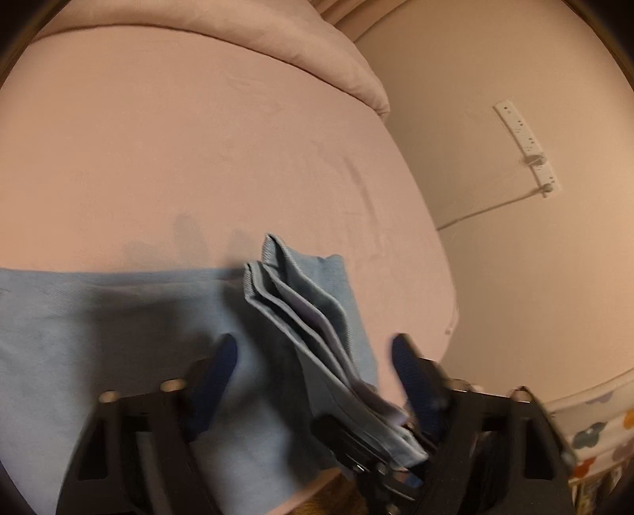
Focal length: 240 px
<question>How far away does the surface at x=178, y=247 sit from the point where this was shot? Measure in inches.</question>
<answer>5.9 inches</answer>
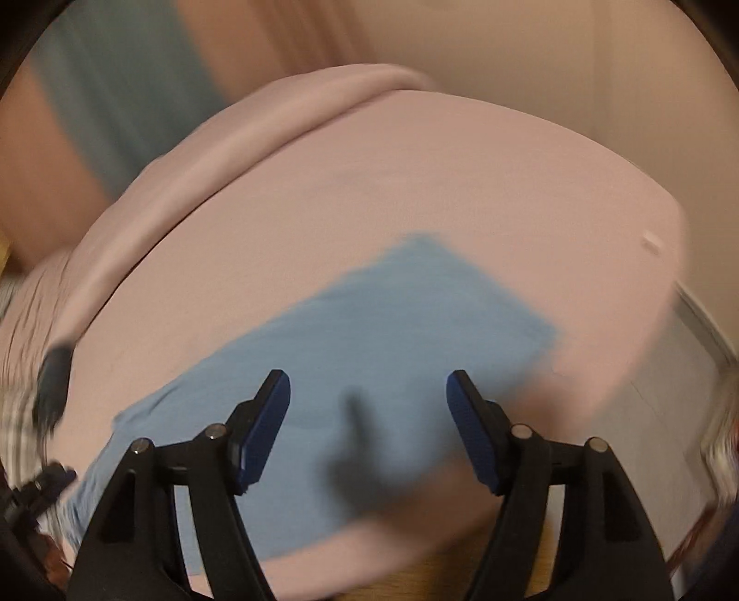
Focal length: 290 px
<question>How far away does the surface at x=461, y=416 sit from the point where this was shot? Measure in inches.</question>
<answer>3.7 inches</answer>
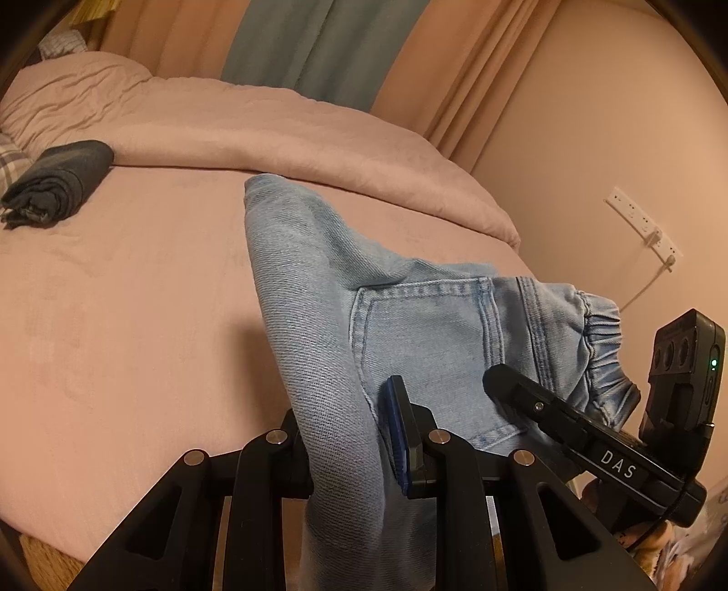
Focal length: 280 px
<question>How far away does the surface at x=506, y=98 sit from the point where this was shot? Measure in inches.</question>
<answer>41.0 inches</answer>
